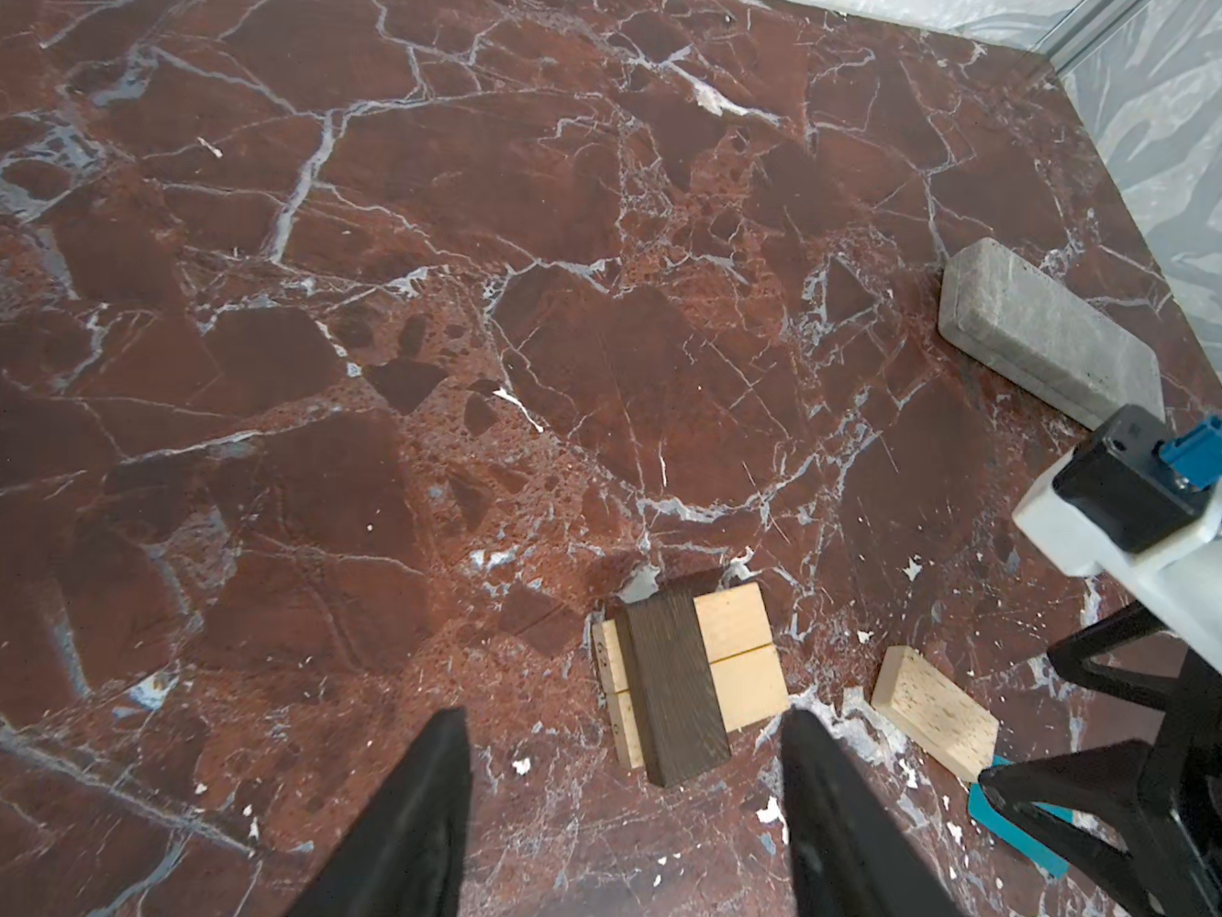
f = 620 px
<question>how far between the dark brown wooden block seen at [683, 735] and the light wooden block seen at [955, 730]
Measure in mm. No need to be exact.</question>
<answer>148</answer>
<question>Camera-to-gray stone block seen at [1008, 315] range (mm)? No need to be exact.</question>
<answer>383</answer>
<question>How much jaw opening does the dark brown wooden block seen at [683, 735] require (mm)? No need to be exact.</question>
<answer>32</answer>
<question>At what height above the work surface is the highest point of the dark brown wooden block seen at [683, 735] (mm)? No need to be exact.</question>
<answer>30</answer>
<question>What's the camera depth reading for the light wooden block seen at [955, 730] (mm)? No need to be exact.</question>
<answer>288</answer>
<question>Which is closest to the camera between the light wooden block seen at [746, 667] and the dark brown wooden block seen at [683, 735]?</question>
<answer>dark brown wooden block</answer>
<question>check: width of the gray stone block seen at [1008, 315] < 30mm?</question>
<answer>nope</answer>
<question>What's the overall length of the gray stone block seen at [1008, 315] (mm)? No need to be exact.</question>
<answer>168</answer>
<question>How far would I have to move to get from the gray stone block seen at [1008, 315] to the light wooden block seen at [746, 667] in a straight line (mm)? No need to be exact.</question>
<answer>270</answer>
